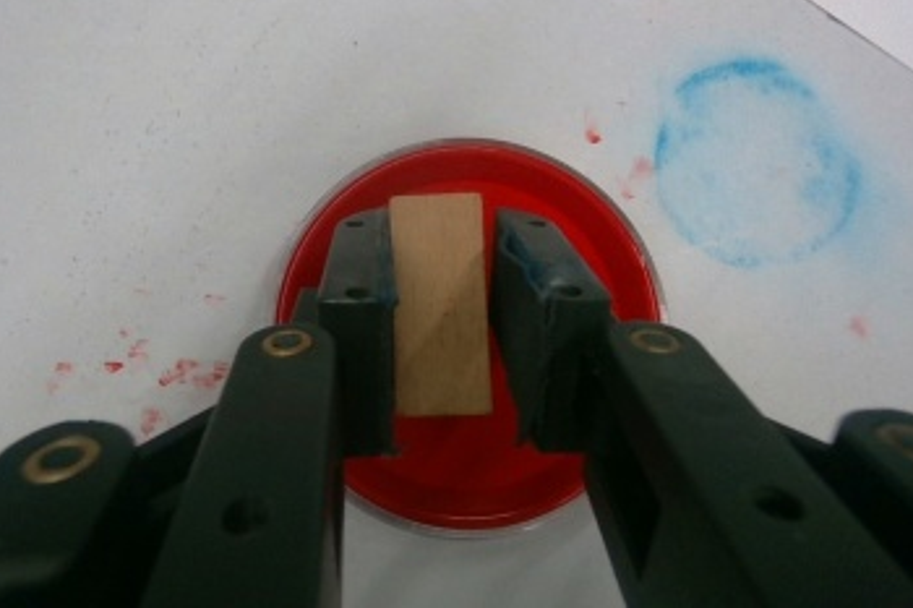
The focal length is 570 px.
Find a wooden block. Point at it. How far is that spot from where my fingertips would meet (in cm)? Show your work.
Where the fingertips would meet: pixel (437, 270), depth ≈ 10.8 cm
Wooden block: pixel (442, 327), depth ≈ 9.9 cm
Forward = object depth − fingertip depth = 9.9 − 10.8 = -0.9 cm
Right of the fingertips ≈ 0.0 cm
Down from the fingertips ≈ 1.0 cm
Distance = √(forward² + right² + down²) = √((-0.9)² + 0.0² + 1.0²) = 1.3 cm
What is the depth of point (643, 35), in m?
0.133
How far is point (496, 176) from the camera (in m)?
0.117
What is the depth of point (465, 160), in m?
0.117
